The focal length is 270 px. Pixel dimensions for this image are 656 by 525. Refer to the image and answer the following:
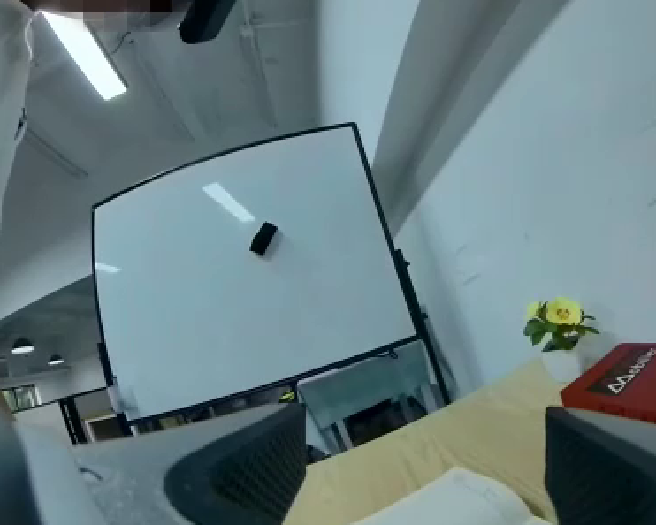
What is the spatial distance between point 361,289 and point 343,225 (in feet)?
0.773

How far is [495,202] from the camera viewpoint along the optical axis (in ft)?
1.757

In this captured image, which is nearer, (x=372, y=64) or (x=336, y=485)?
(x=336, y=485)

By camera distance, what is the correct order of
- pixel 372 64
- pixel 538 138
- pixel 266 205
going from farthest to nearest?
1. pixel 266 205
2. pixel 372 64
3. pixel 538 138

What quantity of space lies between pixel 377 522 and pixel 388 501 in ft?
0.130

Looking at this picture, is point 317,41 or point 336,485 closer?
point 336,485

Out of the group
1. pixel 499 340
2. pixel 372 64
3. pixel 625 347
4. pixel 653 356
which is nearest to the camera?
pixel 653 356

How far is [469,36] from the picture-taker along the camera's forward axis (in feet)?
1.431

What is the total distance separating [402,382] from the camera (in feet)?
3.655

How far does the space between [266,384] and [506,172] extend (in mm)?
931

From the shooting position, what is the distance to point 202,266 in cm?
97.4

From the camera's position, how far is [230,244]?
97.9 cm

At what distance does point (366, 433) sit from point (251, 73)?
3.311m

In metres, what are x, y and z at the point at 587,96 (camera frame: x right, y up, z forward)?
(0.356, 0.266, 0.237)

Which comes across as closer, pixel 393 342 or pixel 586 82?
pixel 586 82

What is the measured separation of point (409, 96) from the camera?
0.632m

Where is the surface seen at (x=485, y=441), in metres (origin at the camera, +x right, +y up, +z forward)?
(0.205, -0.258, 0.285)

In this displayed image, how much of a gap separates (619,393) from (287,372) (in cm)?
87.2

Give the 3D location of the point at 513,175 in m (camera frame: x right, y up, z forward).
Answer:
(0.373, 0.193, 0.453)

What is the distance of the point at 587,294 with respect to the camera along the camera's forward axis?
31.6 cm

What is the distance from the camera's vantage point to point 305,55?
2065 mm

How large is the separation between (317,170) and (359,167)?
6.33 inches

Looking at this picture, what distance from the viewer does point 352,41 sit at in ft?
2.796
